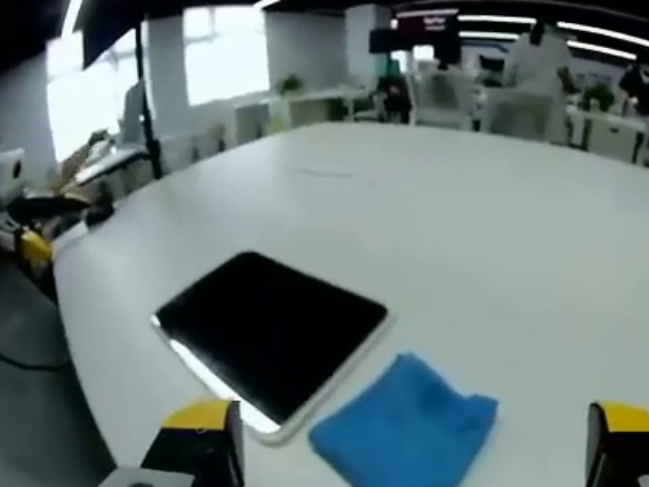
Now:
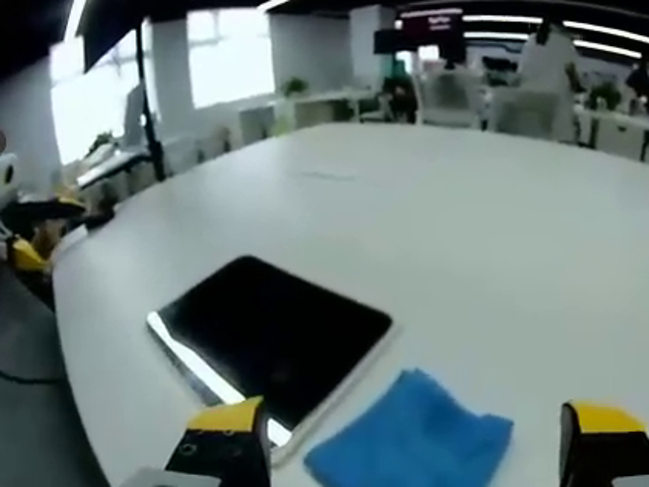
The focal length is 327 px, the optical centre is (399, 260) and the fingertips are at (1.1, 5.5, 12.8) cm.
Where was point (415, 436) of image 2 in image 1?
[410, 413]
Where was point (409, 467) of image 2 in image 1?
[404, 441]
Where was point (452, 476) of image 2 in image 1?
[443, 450]
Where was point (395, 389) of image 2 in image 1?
[392, 371]
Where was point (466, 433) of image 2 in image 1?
[456, 412]
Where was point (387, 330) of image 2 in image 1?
[383, 319]
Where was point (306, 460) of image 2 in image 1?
[309, 435]
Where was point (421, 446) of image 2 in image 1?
[415, 422]
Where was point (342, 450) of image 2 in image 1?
[343, 426]
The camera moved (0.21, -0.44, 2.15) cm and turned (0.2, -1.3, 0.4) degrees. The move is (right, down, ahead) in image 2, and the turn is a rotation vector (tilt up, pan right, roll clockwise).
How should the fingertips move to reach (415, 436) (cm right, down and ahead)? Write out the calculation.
Match in image 1: (410, 413)
Lens distortion: too large to triangulate
Estimated depth ≈ 17.7 cm
Right of the camera ≈ 0.9 cm
Down from the camera ≈ 10.7 cm
Offset = (right, down, depth) - fingertips = (0.9, 10.7, 17.7) - (1.1, 5.5, 12.8) = (-0.2, 5.2, 4.9) cm
If I closed now, would that point be between the fingertips? no
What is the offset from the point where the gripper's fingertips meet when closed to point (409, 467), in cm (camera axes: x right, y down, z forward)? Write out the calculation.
Match in image 1: (404, 441)
Lens distortion: too large to triangulate
Estimated depth ≈ 15.7 cm
Right of the camera ≈ 0.5 cm
Down from the camera ≈ 11.7 cm
Offset = (right, down, depth) - fingertips = (0.5, 11.7, 15.7) - (1.1, 5.5, 12.8) = (-0.6, 6.2, 2.9) cm
If I closed now, would that point be between the fingertips? no
